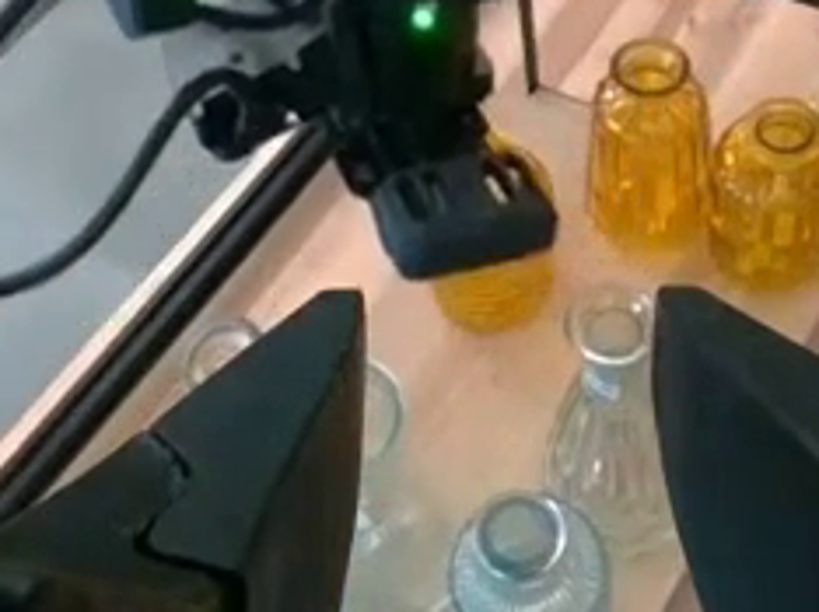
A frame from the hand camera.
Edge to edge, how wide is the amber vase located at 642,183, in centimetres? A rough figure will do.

~5 centimetres.

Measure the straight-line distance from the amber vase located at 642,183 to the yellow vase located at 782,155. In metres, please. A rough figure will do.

~0.07 metres.

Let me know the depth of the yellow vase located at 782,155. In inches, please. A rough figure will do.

~20 inches.

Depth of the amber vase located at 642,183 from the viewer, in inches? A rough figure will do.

~21 inches.

